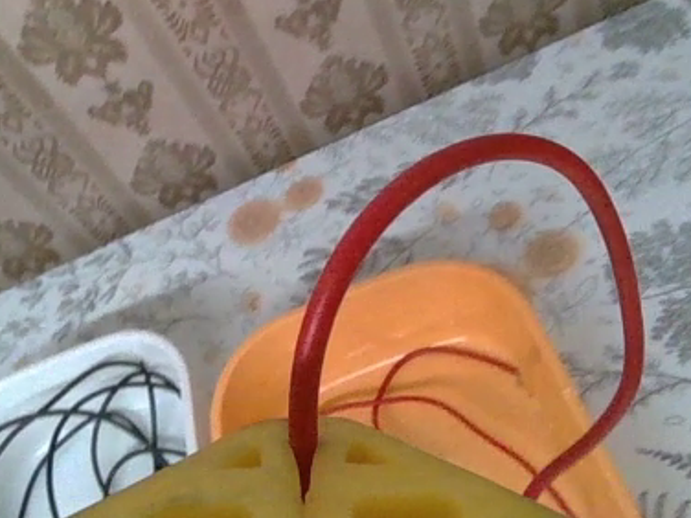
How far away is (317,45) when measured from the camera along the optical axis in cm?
48.0

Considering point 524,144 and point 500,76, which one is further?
point 500,76

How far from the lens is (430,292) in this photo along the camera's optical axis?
379 millimetres

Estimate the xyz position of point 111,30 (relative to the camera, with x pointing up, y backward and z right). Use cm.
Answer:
(14.3, -42.9, -14.7)

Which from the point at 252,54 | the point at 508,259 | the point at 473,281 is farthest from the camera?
the point at 252,54

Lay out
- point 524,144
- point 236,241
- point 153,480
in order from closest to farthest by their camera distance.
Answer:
point 153,480
point 524,144
point 236,241

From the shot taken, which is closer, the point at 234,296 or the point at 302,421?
the point at 302,421

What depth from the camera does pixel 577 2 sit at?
51.5cm

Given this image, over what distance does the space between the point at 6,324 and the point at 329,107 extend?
293 mm

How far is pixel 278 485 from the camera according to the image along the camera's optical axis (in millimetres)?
75

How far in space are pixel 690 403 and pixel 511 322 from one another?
0.092 metres

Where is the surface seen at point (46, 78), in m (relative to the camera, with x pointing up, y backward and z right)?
(0.116, -0.442, -0.193)

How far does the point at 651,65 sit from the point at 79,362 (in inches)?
16.01

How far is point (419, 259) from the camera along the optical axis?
449mm

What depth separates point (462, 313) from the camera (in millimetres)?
390

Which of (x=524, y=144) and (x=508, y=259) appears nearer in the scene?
(x=524, y=144)

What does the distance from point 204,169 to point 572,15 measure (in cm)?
29.5

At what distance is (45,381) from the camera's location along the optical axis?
41.4cm

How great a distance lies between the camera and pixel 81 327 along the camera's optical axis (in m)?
0.505

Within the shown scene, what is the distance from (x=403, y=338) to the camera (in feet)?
1.323

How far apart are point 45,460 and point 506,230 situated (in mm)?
317

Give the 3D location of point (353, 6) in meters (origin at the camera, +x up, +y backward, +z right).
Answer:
(0.168, -0.465, 0.006)

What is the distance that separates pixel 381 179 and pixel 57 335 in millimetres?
256
